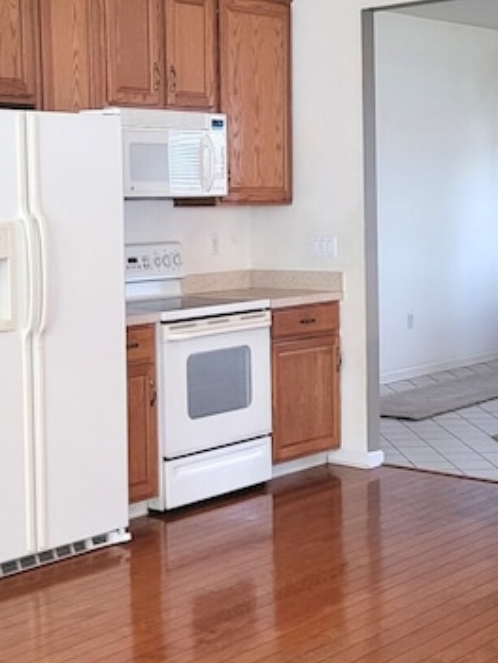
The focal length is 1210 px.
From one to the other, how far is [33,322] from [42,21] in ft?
4.43

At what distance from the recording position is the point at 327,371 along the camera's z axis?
6.22m

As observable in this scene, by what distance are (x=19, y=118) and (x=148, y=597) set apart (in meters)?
1.80

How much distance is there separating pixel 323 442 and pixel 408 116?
3.56 metres

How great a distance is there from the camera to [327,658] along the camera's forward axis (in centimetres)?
367

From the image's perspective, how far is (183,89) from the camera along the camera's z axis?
5743mm

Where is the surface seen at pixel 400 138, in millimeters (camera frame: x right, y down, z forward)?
(1103, -1405, 8888)

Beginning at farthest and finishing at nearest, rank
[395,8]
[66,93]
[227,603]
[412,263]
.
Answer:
1. [412,263]
2. [395,8]
3. [66,93]
4. [227,603]

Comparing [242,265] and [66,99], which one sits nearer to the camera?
[66,99]

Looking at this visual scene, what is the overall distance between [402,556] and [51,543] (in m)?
1.37

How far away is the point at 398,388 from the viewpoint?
8714mm

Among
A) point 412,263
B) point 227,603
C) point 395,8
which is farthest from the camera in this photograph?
point 412,263

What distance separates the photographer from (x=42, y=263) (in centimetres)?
447

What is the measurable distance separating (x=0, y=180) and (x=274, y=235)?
97.3 inches

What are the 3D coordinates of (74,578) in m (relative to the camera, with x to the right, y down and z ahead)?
(-0.66, 0.93, 4.50)

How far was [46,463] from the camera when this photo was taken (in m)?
4.59

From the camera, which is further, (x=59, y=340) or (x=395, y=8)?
(x=395, y=8)

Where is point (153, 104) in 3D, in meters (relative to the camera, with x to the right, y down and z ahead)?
(-0.44, -1.05, 5.58)

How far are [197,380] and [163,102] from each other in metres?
1.32

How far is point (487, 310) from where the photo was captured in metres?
10.1

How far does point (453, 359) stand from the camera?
962 centimetres

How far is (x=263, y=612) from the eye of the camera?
13.5ft

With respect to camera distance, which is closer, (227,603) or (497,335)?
(227,603)
